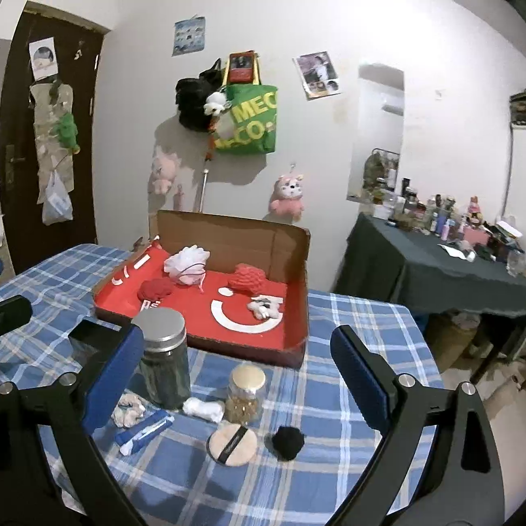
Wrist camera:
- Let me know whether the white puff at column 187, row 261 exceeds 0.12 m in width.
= No
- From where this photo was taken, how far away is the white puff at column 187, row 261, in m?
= 0.514
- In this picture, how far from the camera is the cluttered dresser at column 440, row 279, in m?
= 0.682
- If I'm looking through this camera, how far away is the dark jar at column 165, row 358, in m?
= 0.226
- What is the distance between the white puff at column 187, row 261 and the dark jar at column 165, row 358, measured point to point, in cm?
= 30.4
